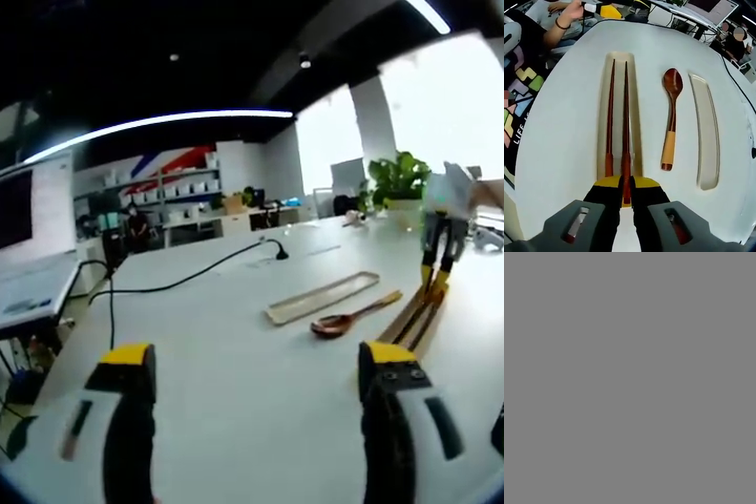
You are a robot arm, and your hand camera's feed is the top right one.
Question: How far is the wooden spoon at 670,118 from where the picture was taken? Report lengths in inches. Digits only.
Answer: 6.4

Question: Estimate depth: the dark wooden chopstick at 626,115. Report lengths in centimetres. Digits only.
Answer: 15.3

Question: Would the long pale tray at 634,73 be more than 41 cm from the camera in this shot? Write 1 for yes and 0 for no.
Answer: 0

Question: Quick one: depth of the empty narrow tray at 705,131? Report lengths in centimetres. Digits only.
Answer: 16.5

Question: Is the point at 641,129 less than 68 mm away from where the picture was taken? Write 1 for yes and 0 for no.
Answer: 0

